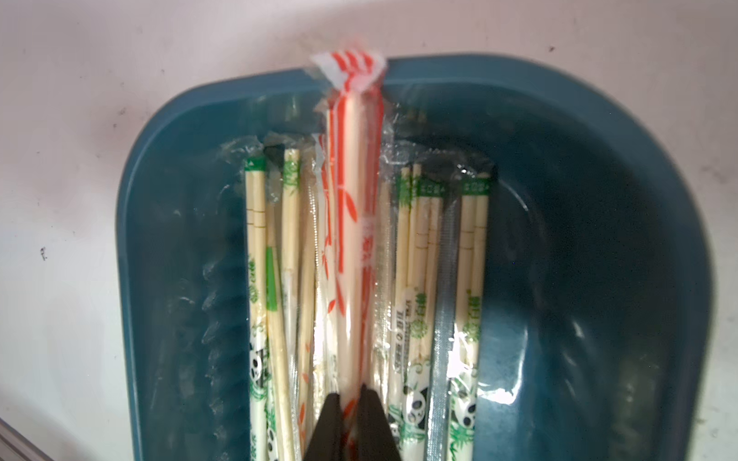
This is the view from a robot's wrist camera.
Q: How far is the spot at pixel 291,251 from where the picture was taken? (in inches)
A: 5 inches.
Q: Depth to the spot at pixel 249,200, please. (in inches)
A: 5 inches.
Q: what depth is the spot at pixel 90,287 at
(in inches)
A: 9 inches.
Q: Where along the depth axis is the spot at pixel 173,117, counting from the camera? (in inches)
A: 4 inches.
Q: camera to the spot at pixel 335,1 distance pls
(in inches)
A: 6 inches.
Q: Looking at this photo, what's the depth of the spot at pixel 226,418? (in inches)
A: 6 inches.
Q: is the camera less than 2 inches away from the spot at pixel 683,111
Reply YES or NO.
A: NO.
Q: I want to know how far the spot at pixel 335,1 is from the spot at pixel 173,117. (in inches)
A: 4 inches.
